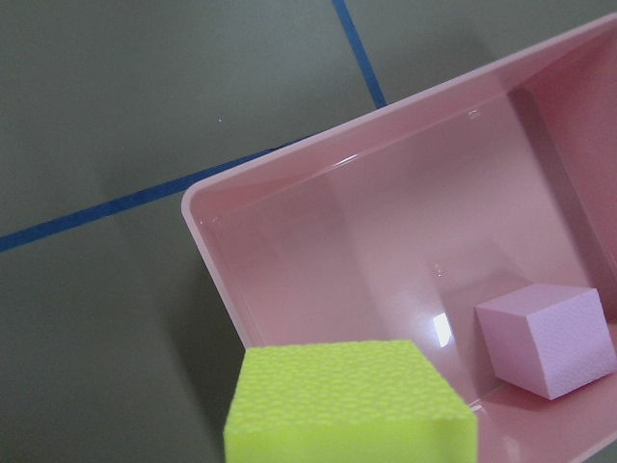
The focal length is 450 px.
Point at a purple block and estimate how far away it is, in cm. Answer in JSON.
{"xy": [545, 332], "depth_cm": 30.6}
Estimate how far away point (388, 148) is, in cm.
36.3
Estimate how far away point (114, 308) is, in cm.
32.0
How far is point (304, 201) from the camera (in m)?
0.348
